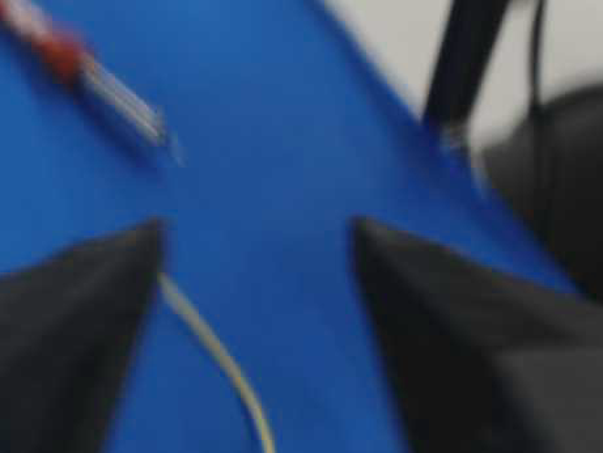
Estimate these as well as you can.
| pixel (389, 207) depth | 42.0 cm. |
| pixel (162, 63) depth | 47.7 cm. |
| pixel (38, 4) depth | 50.4 cm. |
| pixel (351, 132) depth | 45.4 cm. |
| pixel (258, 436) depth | 32.8 cm. |
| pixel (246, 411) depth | 33.4 cm. |
